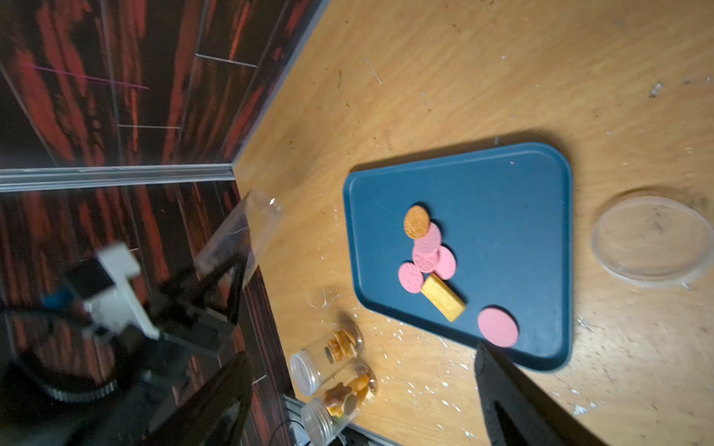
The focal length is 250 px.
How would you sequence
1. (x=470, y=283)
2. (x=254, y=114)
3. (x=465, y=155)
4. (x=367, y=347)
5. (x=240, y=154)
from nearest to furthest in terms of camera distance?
(x=465, y=155) < (x=470, y=283) < (x=367, y=347) < (x=254, y=114) < (x=240, y=154)

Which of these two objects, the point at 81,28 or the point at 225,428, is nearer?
the point at 225,428

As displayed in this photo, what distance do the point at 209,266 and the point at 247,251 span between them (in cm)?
4.3

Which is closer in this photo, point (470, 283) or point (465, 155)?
point (465, 155)

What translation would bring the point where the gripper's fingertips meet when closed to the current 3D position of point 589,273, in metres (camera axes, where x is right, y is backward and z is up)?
(0.206, -0.130, 0.006)

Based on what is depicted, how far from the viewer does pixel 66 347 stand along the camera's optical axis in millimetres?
570

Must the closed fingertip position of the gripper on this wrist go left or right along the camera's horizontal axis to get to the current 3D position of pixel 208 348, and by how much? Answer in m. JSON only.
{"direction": "left", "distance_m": 0.157}

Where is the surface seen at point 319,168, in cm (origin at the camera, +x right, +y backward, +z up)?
(-8.2, -48.7, 9.5)

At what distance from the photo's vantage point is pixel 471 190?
0.285 meters

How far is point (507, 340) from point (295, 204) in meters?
0.456

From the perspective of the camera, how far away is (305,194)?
0.536m

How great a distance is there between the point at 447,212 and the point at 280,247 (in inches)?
18.80

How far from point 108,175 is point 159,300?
2.153 ft

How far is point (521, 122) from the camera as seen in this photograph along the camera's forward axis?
24.4 cm

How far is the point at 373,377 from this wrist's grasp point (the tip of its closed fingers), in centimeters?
43.9

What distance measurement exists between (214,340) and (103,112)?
0.525 meters

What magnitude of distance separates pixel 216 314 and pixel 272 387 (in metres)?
0.686

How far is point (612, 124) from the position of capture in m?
0.201

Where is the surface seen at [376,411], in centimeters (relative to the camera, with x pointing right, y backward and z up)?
(2.9, -48.3, -34.5)

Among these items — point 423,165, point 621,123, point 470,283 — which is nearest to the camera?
point 621,123

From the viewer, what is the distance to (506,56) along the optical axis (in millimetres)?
244

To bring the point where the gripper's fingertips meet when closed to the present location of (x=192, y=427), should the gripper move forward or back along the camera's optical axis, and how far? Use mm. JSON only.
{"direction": "back", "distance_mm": 29}

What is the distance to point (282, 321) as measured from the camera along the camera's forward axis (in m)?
0.728

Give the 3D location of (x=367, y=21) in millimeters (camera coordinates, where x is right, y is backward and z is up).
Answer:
(8, -353, 264)

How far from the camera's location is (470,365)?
1.061ft

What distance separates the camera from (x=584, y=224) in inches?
8.74
